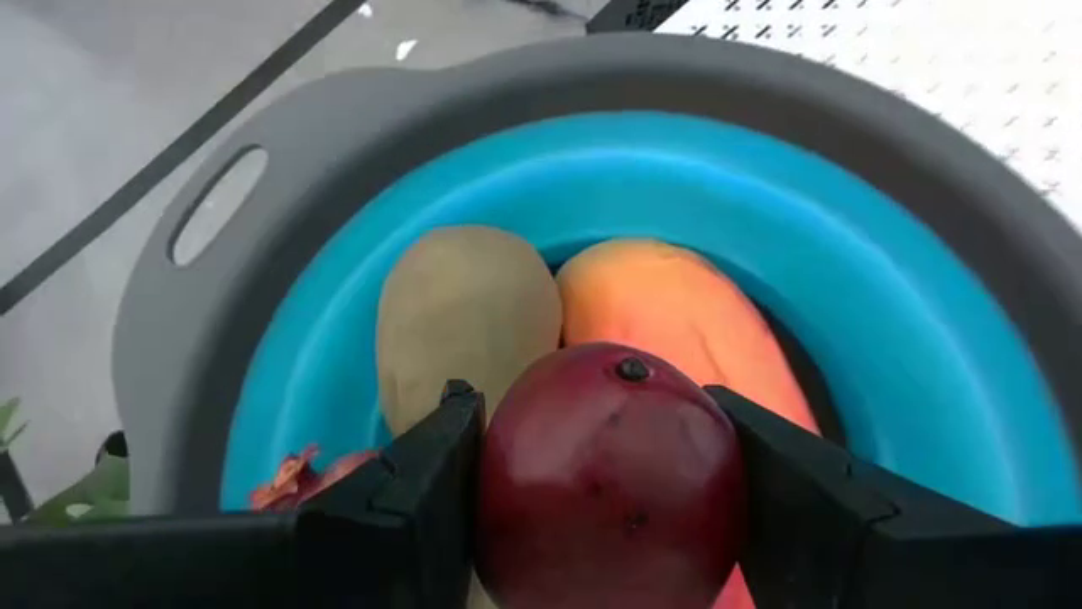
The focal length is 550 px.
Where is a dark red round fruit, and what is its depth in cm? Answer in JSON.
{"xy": [611, 501], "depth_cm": 7.3}
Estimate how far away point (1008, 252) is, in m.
0.104
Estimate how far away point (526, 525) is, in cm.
7.6
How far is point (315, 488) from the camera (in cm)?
11.8
